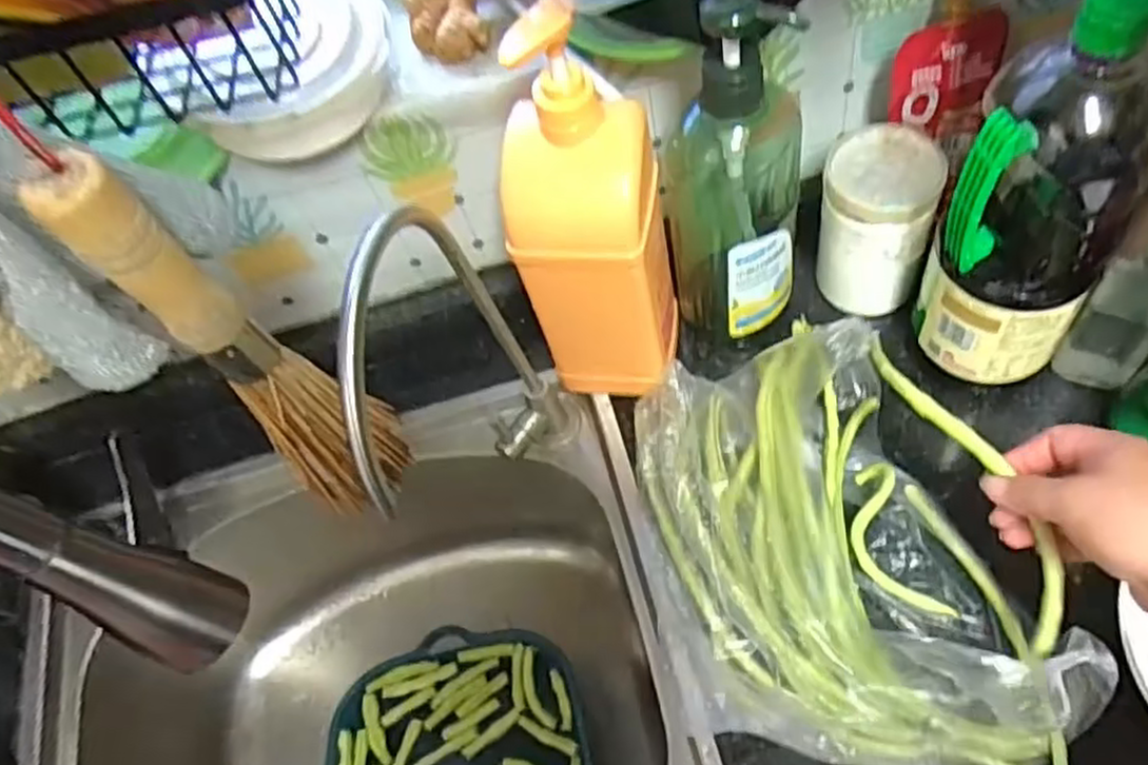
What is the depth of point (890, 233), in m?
0.563
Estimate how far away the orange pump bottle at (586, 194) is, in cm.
51.2
